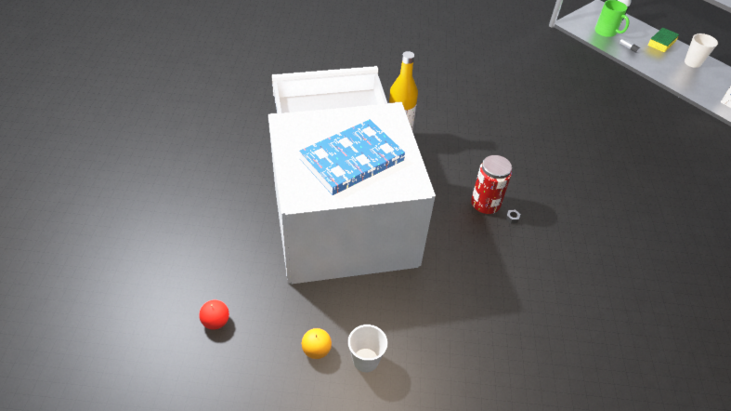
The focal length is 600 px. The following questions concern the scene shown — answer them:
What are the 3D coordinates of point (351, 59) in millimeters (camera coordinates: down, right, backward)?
(-495, -47, -2024)

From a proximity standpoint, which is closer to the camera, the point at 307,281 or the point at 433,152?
the point at 307,281

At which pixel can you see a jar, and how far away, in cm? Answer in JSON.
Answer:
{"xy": [491, 184], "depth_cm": 150.6}

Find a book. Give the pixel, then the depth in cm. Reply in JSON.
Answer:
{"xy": [351, 156], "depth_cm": 130.9}

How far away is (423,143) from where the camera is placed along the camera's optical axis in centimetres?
176.4

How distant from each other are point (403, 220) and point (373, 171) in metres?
0.127

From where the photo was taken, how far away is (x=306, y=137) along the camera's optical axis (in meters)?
1.382

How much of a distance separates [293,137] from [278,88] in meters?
0.251

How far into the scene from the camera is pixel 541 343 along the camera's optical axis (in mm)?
1348

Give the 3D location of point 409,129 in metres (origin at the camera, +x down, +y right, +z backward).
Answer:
(-0.179, 0.103, -1.415)

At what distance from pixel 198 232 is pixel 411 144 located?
0.582 meters

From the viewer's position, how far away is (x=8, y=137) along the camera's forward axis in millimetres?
1698

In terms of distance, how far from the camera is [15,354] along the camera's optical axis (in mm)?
1264

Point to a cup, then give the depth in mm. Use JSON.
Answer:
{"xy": [367, 347], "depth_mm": 1309}

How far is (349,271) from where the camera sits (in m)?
1.424

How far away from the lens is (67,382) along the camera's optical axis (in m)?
1.229

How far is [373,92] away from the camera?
1.625 metres

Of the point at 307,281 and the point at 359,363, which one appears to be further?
the point at 307,281

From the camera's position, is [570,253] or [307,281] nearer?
[307,281]

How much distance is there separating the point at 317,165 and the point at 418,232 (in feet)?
0.909
